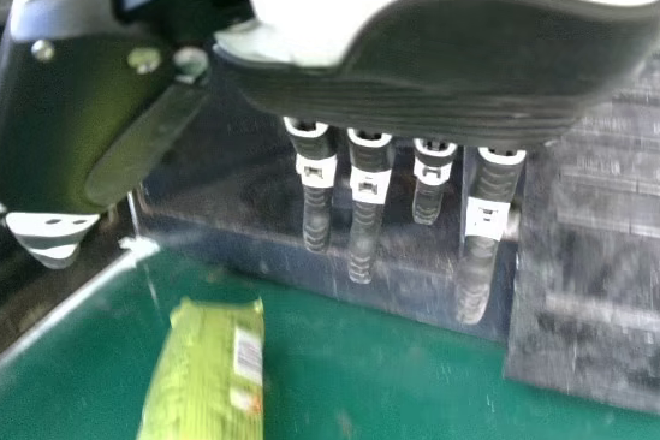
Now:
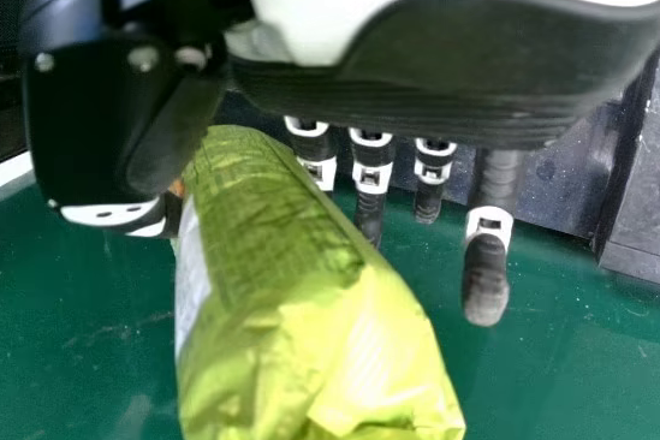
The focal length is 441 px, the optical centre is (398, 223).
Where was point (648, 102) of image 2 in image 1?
[518, 259]
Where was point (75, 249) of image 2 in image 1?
[128, 377]
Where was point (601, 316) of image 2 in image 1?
[492, 421]
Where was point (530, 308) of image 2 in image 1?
[434, 416]
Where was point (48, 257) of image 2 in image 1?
[110, 384]
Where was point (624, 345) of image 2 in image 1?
out of view
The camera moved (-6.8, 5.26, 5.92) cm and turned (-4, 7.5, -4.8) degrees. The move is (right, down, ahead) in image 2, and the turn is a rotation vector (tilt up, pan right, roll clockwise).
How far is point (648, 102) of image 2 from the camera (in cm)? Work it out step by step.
Match in image 1: (518, 259)
Lens distortion: too large to triangulate
Estimated depth: about 14.9 cm
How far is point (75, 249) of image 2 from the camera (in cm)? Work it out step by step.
Match in image 1: (128, 377)
Lens distortion: too large to triangulate
Estimated depth: about 14.6 cm
